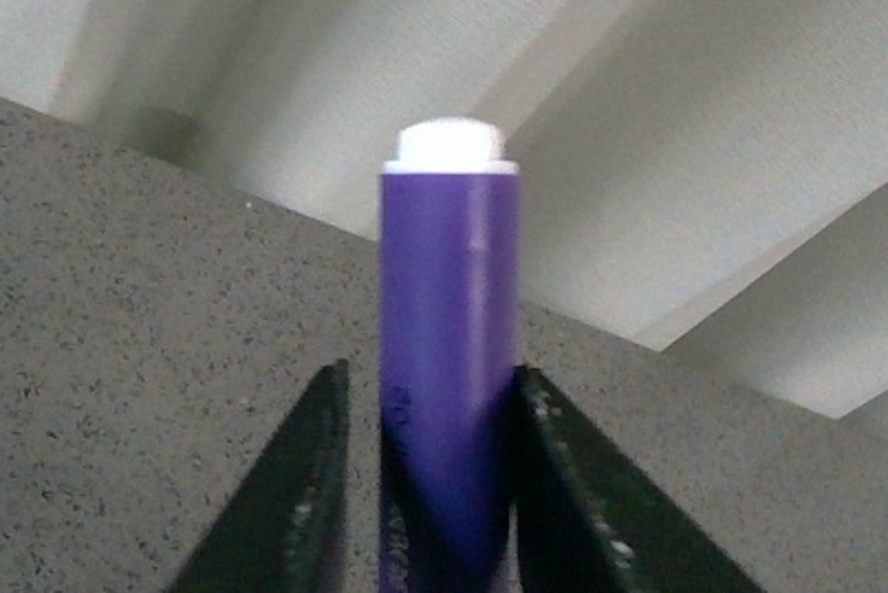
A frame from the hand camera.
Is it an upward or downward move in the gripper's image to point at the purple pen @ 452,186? up
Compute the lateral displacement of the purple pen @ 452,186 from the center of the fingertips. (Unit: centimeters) 0.2 to the right
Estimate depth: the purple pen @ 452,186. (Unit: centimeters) 8.8
